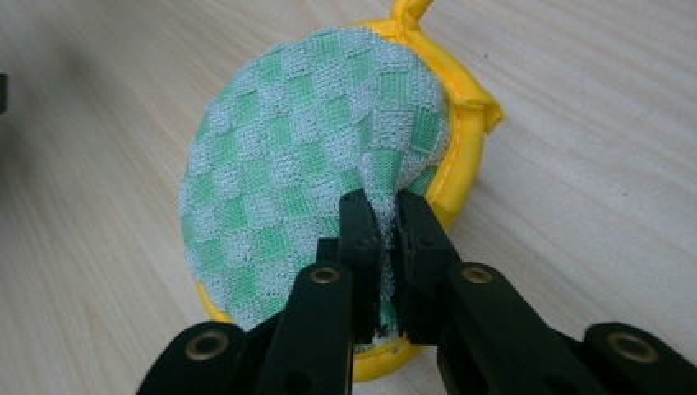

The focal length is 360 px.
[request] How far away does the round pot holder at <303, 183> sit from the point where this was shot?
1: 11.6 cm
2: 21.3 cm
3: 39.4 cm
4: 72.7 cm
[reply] 1
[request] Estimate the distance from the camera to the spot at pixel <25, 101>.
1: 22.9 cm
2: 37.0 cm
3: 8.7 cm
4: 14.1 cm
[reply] 1
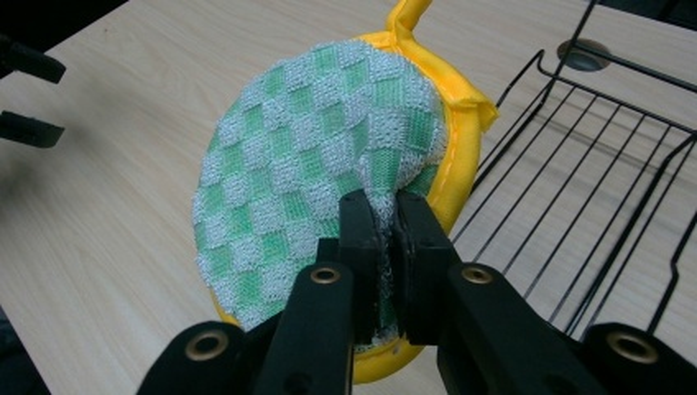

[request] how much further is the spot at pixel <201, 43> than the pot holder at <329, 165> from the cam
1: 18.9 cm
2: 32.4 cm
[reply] 2
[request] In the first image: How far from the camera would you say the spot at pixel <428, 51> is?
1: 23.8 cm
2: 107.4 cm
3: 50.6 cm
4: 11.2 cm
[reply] 4
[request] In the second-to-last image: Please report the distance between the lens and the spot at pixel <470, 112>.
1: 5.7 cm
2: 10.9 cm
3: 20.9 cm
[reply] 2
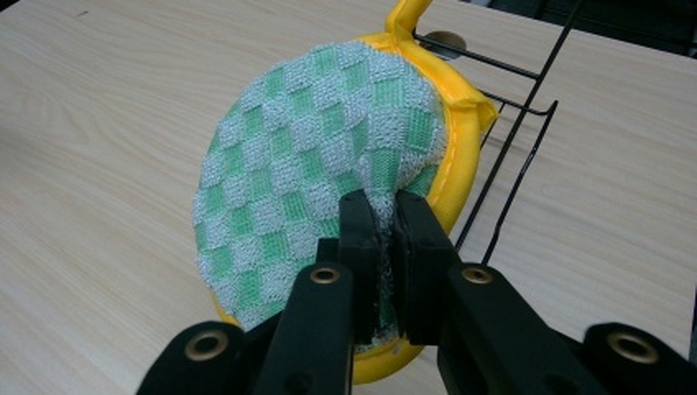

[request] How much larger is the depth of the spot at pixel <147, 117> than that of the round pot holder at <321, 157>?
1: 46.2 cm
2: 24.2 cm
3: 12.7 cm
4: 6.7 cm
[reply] 2
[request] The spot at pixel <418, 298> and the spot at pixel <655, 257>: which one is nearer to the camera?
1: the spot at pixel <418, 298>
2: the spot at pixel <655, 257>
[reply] 1
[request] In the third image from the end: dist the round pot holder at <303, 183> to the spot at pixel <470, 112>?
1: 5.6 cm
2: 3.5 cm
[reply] 1
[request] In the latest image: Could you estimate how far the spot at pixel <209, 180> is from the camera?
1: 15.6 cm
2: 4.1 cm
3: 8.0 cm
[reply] 1
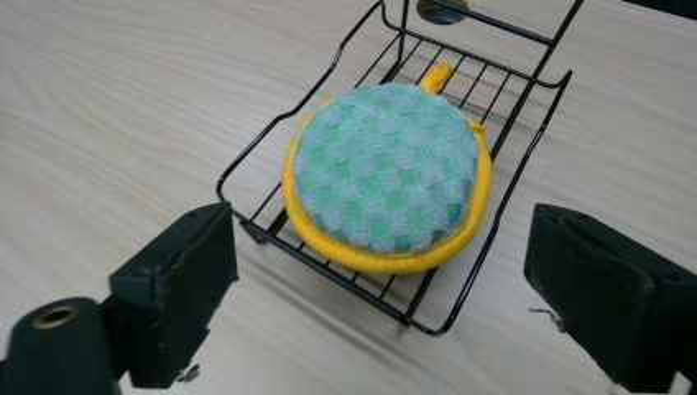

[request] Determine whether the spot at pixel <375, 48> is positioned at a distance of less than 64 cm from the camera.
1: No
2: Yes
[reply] 2
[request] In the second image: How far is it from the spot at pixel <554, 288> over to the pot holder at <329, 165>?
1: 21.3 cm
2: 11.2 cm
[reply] 1
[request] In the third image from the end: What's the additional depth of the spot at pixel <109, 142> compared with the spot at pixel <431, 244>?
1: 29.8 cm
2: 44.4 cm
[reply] 1
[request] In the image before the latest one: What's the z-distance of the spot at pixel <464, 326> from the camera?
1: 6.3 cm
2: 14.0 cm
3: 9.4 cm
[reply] 1
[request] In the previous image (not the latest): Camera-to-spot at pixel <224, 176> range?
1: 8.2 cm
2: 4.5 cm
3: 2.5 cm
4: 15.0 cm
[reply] 4
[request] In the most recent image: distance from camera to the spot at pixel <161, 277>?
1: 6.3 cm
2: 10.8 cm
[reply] 1
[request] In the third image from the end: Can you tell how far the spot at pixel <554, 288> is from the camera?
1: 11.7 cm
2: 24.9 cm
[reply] 2
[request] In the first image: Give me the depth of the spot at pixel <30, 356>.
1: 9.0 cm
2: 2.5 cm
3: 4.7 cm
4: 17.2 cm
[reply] 4
